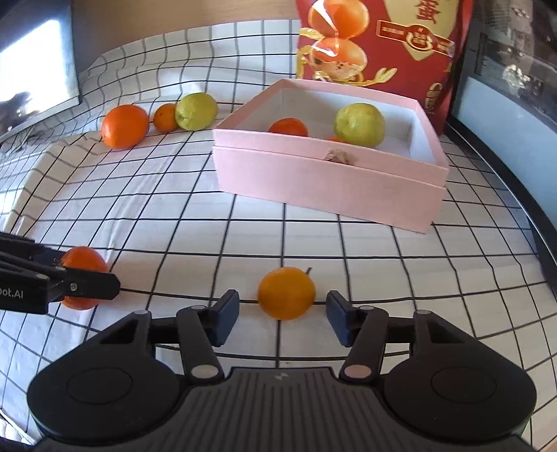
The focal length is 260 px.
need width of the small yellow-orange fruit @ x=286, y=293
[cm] 3.5 centimeters
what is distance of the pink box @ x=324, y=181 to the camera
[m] 0.209 meters
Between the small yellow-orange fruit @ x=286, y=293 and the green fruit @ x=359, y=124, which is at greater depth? the green fruit
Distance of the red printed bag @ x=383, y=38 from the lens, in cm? 26.3 centimeters
